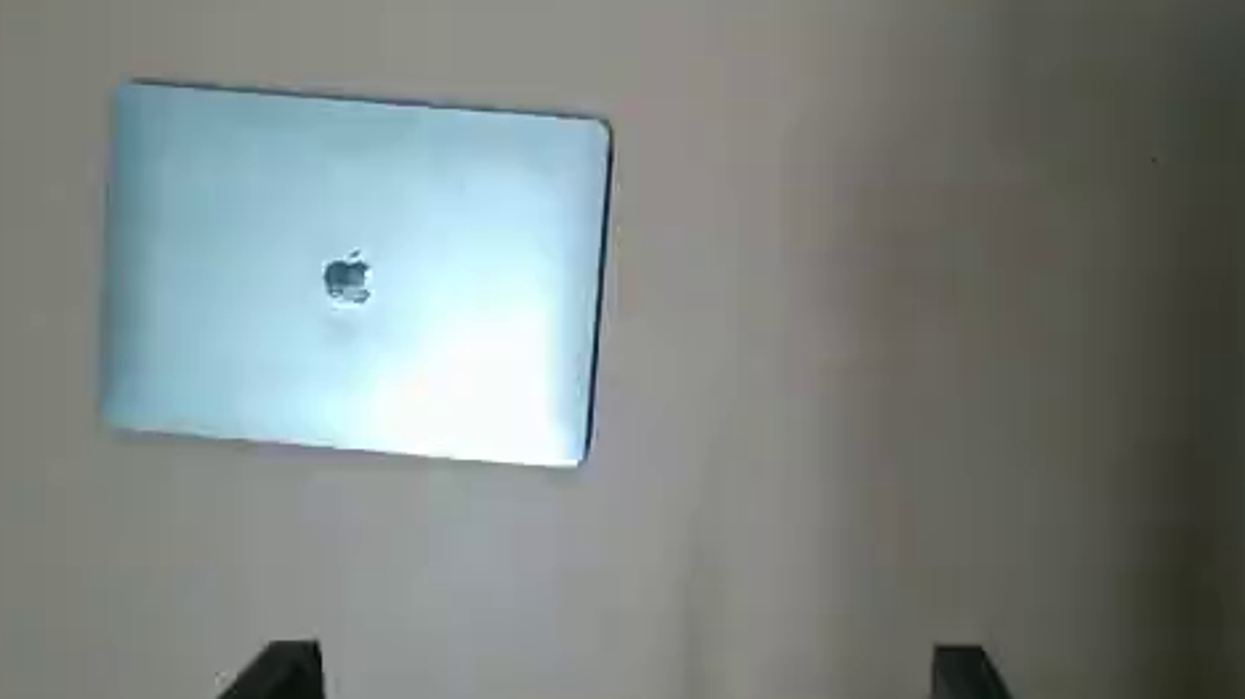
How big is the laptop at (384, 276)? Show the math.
Real span ~ 30.2 cm
Opposite edges: (108, 254), (598, 294)
Span in the image = sqrt((598 - 108)**2 + (294 - 254)**2) = 492 px
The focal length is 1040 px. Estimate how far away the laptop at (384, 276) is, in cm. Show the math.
Depth = focal length * real span / span in the image = 1040 * 30.2 / 492 = 63.8 cm
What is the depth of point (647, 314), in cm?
63.0
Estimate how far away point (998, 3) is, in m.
0.619
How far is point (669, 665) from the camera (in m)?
0.642
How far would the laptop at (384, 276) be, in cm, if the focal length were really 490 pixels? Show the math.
Depth = focal length * real span / span in the image = 490 * 30.2 / 492 = 30.1 cm
